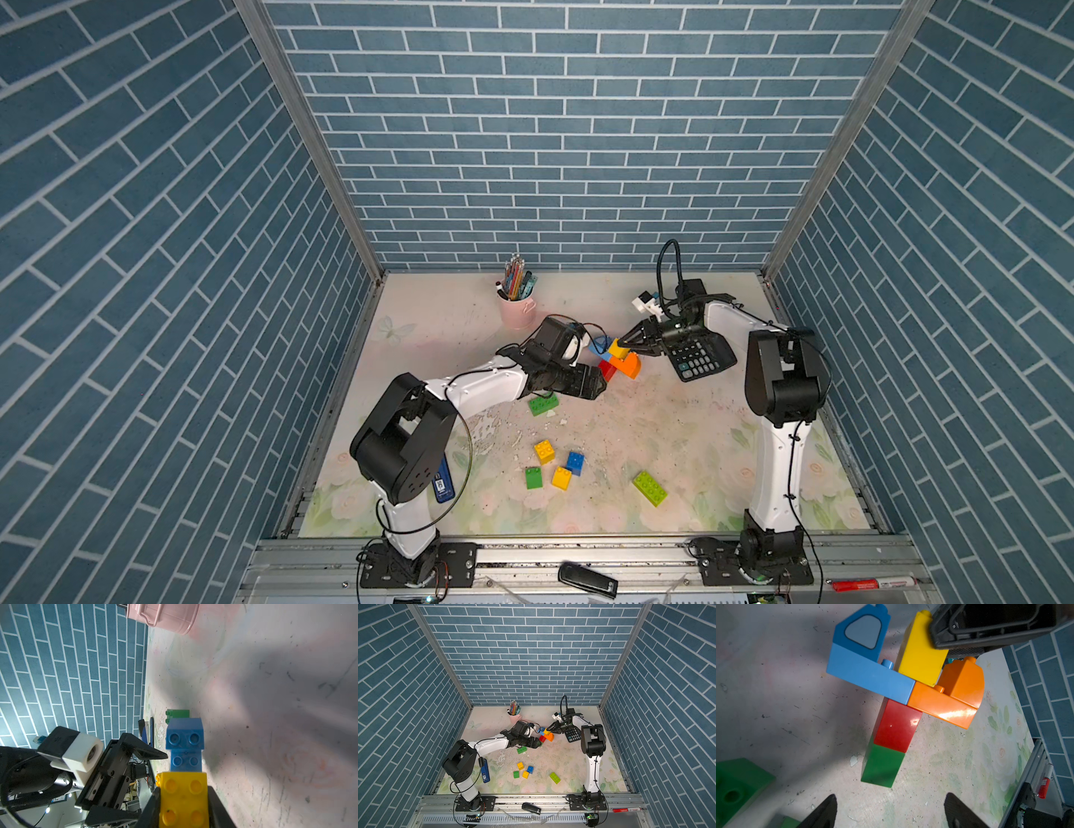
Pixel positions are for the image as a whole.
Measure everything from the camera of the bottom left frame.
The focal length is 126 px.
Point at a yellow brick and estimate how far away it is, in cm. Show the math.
Location: (183, 798)
Edge pixels: (160, 800), (207, 799)
Size in the image = √((207 − 160)² + (800 − 799)²) = 47 px
Physical size ≈ 3.0 cm
Depth = focal length × physical size ÷ size in the image = 126 × 3.0 ÷ 47 = 8.0 cm
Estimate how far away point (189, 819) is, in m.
0.076
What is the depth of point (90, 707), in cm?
70.5
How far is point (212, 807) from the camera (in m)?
0.073
